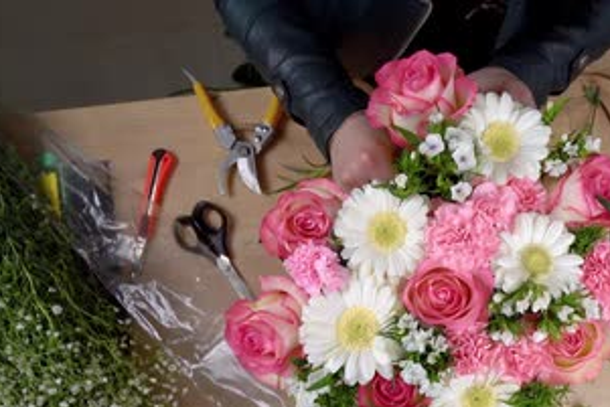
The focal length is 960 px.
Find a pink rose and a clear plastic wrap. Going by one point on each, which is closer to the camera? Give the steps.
Pink rose: at (268, 329), depth ~ 72.2 cm
Clear plastic wrap: at (163, 306), depth ~ 102.8 cm
Depths: 72.2 < 102.8
Closer: pink rose
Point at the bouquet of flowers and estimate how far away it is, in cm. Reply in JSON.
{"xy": [459, 290], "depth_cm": 65.9}
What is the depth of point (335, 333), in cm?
68.5
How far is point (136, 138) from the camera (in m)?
1.050
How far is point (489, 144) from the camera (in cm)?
68.6
